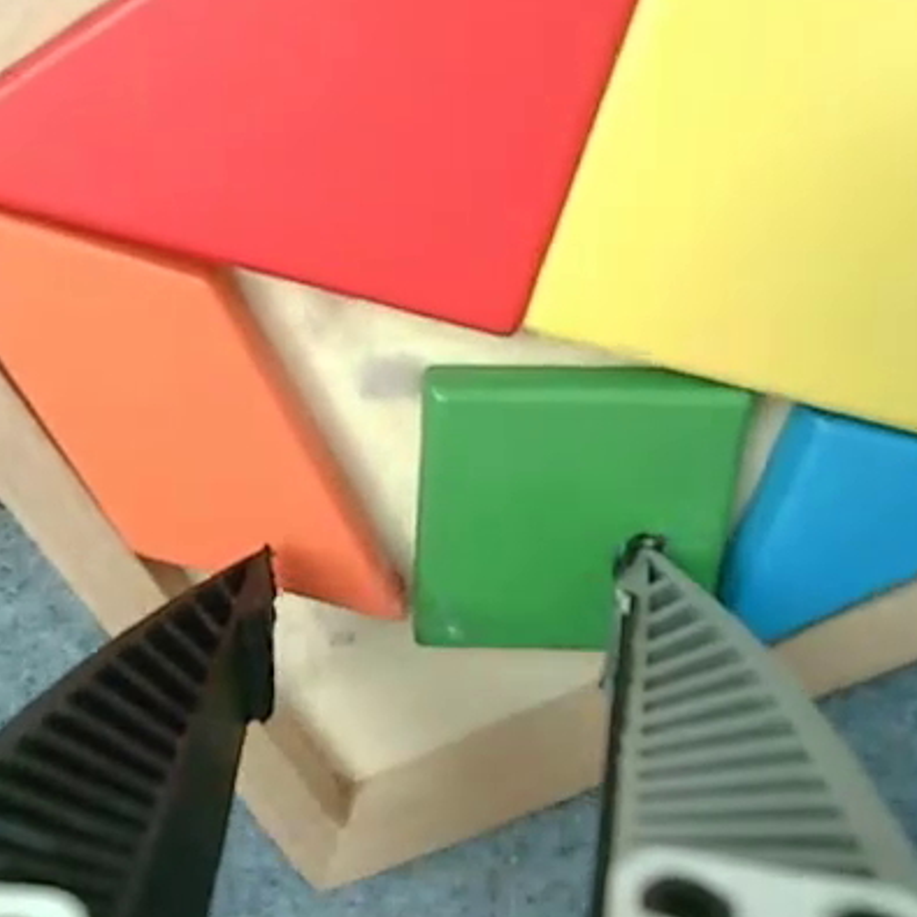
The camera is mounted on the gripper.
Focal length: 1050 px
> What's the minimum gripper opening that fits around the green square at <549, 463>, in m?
0.03 metres
